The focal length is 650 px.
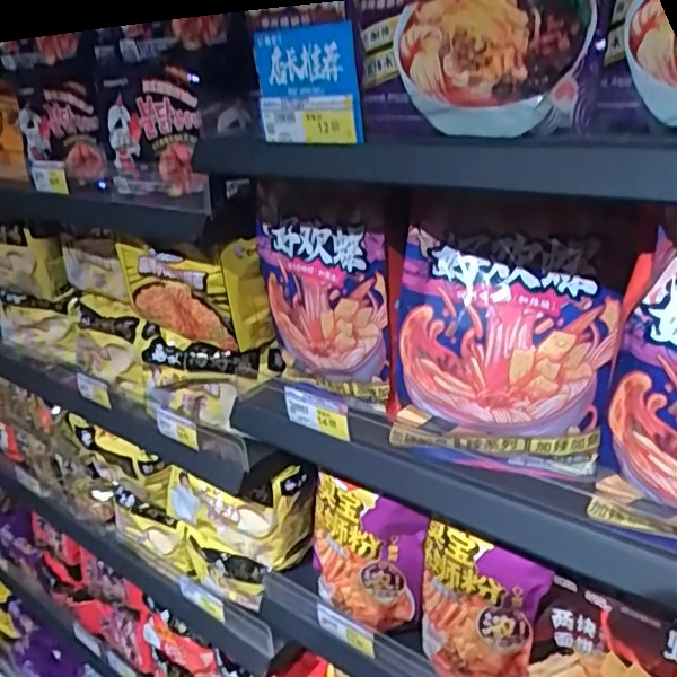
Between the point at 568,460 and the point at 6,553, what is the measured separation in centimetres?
155.6

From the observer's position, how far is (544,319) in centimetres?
50.6

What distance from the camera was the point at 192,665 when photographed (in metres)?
1.120

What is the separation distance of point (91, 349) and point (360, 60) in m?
0.644

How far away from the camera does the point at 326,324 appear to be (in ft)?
2.103

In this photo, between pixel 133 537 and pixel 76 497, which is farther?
pixel 76 497

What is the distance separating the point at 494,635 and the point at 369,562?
141mm

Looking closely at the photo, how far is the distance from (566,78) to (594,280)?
14.9 centimetres

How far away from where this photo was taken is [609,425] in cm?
45.7

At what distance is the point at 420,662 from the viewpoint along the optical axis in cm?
68.0

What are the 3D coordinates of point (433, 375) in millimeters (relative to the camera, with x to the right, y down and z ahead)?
(79, 30, 542)

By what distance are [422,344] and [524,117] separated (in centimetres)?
19.7

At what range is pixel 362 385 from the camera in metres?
0.653

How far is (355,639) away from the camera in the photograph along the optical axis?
73.0 cm

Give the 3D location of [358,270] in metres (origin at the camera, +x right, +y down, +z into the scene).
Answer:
(0.018, -0.062, 0.590)

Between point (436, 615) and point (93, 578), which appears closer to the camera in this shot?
point (436, 615)

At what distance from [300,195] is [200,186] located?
0.109 meters

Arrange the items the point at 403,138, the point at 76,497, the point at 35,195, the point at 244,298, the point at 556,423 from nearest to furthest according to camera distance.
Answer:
the point at 403,138 < the point at 556,423 < the point at 244,298 < the point at 35,195 < the point at 76,497

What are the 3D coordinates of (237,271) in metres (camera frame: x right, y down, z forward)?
(-0.106, -0.071, 0.686)

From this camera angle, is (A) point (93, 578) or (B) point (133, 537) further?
(A) point (93, 578)

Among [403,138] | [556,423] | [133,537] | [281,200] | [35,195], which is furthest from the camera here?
[133,537]

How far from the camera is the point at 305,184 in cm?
57.2

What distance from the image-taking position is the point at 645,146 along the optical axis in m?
0.371
